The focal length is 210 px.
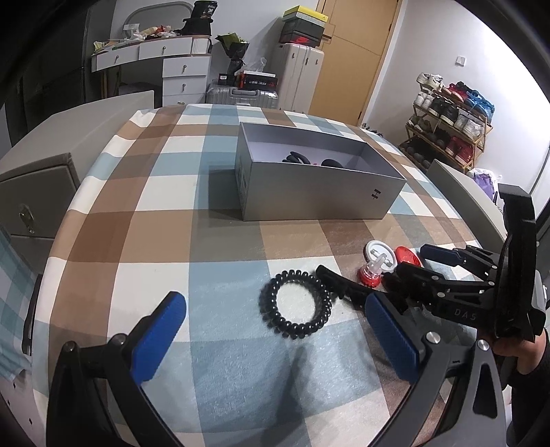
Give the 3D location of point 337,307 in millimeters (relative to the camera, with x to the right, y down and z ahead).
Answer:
(49, 58, 156)

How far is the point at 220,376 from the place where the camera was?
10.6cm

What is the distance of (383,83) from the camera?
5.653 feet

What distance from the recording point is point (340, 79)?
5.653ft

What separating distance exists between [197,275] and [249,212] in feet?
0.244

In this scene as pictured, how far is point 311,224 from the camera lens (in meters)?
0.216

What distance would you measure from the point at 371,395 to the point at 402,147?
1.918 m

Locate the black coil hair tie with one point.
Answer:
(295, 304)

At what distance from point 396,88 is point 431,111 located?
0.883 meters

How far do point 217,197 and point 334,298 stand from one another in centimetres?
15.2

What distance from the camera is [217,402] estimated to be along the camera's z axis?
0.094m

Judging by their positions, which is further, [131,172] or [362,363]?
[131,172]

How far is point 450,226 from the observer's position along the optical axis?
11.82 inches

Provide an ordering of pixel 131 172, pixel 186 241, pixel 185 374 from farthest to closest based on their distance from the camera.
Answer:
pixel 131 172 > pixel 186 241 > pixel 185 374

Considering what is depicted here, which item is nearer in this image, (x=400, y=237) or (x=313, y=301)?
(x=313, y=301)

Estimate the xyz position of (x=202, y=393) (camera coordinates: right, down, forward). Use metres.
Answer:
(-0.044, 0.096, 0.096)

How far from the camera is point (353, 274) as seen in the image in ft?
0.597

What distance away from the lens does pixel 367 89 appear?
6.006ft
